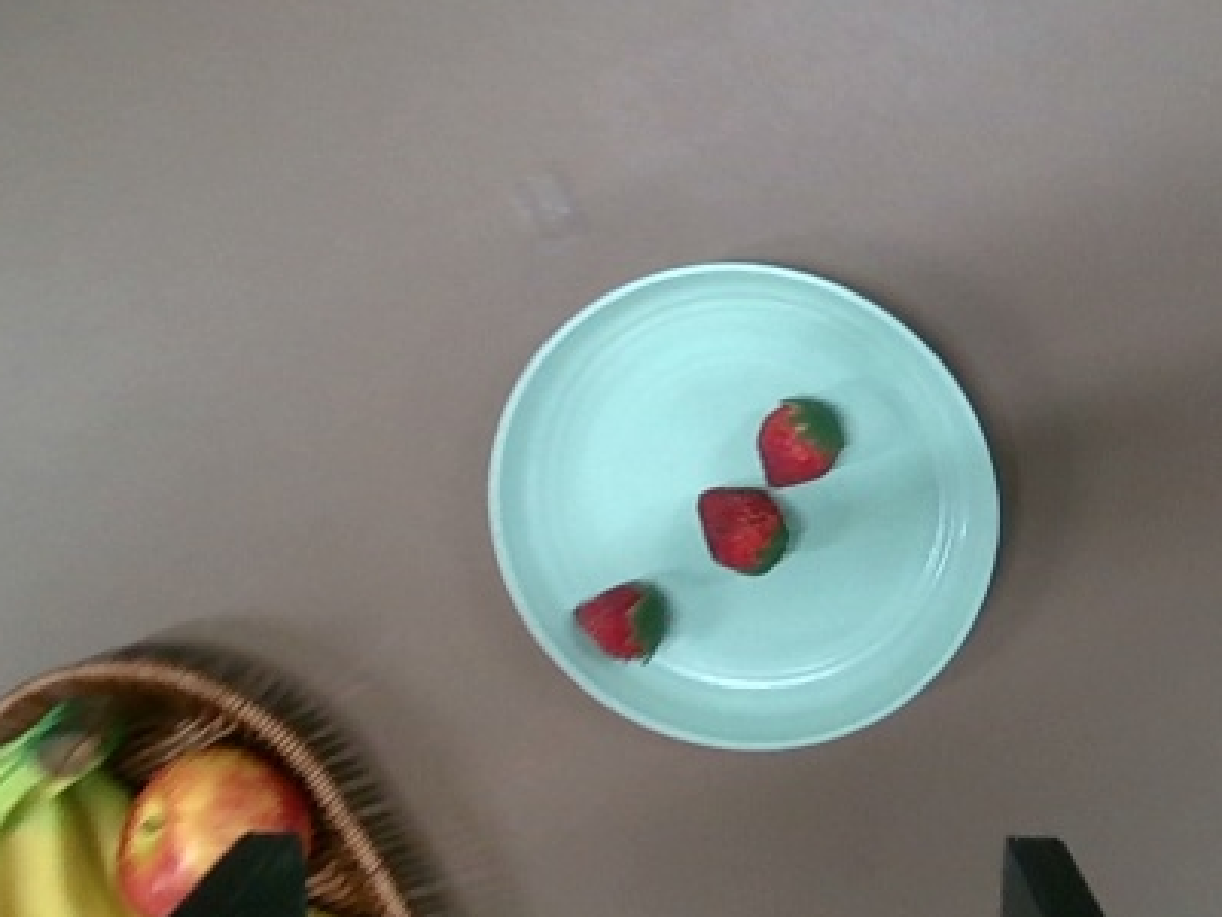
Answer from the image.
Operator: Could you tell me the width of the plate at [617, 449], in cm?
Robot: 19.7cm.
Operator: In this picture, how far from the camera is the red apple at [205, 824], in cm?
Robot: 48.1cm.
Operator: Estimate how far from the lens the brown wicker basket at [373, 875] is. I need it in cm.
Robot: 51.3cm.
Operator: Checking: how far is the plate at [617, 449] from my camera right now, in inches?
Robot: 18.9in.
